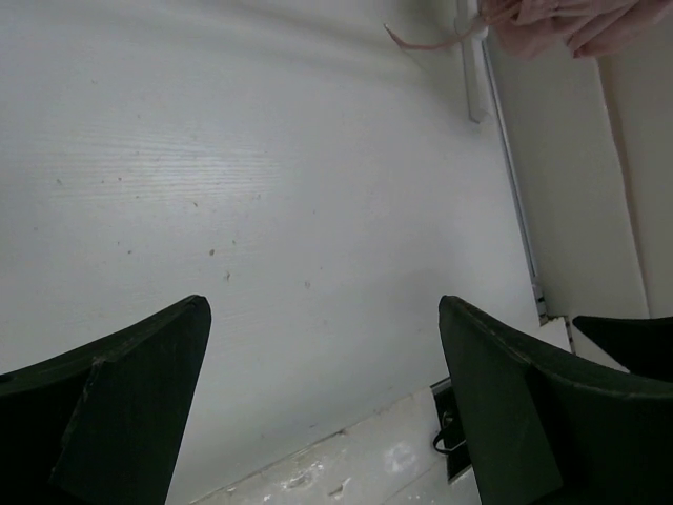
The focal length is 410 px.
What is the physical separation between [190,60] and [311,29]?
0.584 feet

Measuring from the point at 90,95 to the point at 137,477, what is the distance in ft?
1.149

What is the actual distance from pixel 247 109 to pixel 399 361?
0.340 meters

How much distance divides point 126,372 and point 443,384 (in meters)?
0.515

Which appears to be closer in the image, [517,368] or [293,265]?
[517,368]

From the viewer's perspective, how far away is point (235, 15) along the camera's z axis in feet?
1.453

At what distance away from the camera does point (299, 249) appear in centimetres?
44.5

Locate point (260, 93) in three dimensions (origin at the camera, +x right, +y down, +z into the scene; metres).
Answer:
(-0.086, -0.180, 0.447)

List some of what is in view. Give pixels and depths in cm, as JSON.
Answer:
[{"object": "trousers", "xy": [557, 15], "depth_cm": 50.1}]

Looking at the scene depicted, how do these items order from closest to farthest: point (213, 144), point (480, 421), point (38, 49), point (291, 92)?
point (480, 421) < point (38, 49) < point (213, 144) < point (291, 92)

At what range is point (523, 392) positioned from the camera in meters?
0.082

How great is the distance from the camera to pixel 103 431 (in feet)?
0.271

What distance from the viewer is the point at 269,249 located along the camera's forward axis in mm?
424

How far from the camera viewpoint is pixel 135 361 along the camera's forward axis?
95 millimetres

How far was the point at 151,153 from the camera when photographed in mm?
366

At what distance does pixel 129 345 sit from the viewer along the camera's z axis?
9.6cm

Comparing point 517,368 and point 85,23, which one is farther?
point 85,23

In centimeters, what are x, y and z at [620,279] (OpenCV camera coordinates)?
(49.2, 3.6, 71.2)
